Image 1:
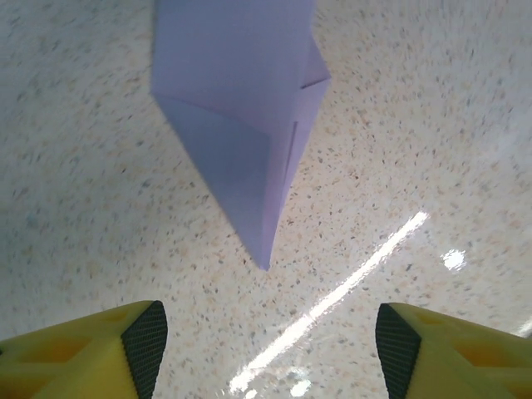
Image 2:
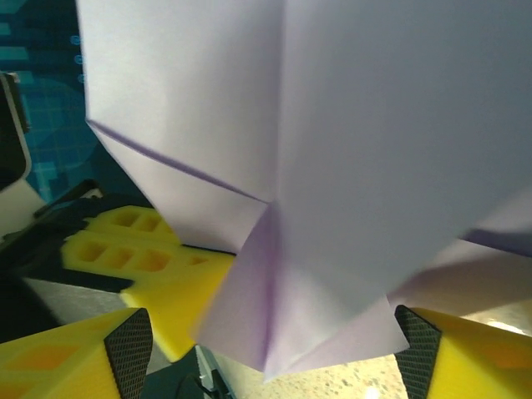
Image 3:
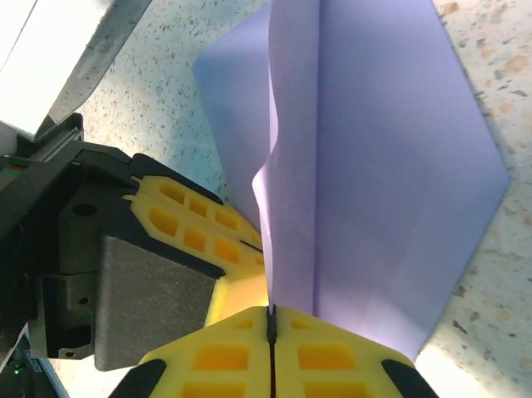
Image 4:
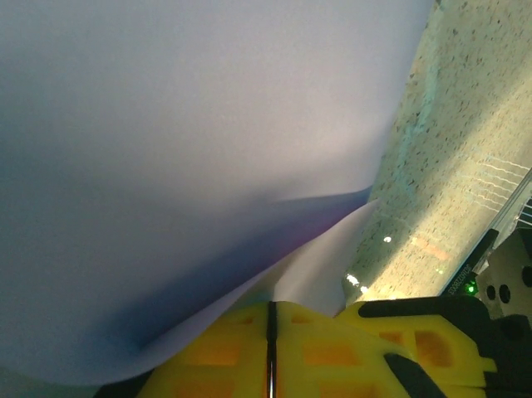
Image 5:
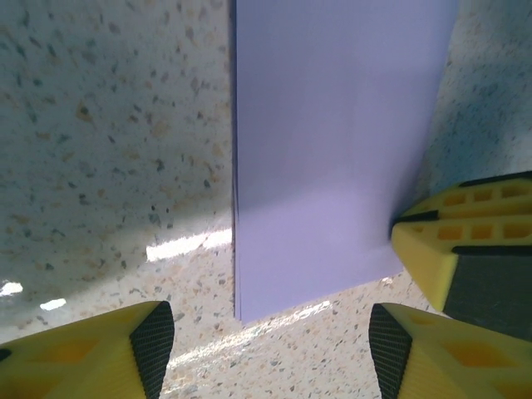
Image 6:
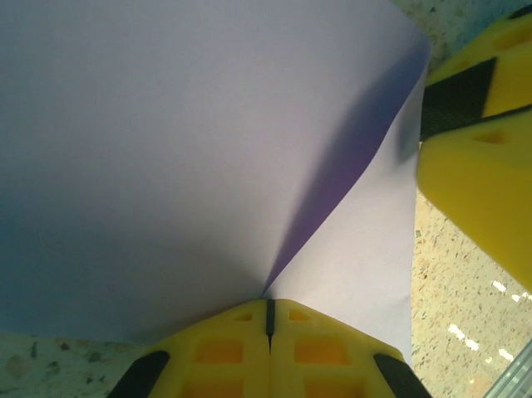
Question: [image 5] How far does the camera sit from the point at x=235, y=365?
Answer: Approximately 144 mm

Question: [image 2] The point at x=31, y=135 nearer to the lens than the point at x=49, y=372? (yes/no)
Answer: No

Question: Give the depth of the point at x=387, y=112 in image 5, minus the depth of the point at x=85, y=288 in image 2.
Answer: 43 mm

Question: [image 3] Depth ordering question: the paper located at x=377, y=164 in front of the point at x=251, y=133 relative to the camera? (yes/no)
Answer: Yes

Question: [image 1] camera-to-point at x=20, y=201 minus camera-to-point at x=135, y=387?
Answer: Approximately 122 mm

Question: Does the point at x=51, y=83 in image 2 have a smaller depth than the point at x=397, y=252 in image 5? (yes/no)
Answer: No

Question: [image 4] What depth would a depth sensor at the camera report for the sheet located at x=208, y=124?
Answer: Approximately 55 mm

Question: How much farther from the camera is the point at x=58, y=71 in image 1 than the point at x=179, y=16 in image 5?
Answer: 108 mm

